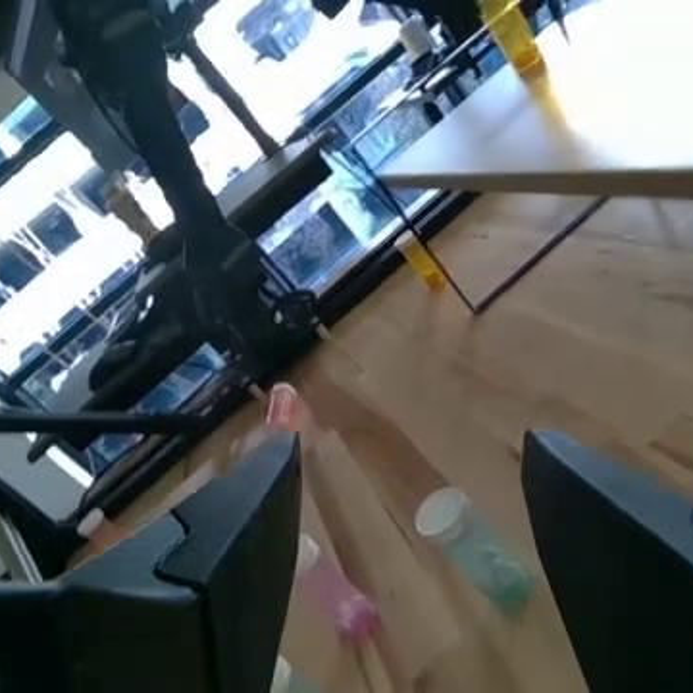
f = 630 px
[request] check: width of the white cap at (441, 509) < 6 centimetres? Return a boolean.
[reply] True
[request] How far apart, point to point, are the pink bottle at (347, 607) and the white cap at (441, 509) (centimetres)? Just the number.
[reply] 12
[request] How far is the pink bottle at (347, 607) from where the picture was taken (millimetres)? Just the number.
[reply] 362
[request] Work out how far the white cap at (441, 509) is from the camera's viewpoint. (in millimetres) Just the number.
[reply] 287
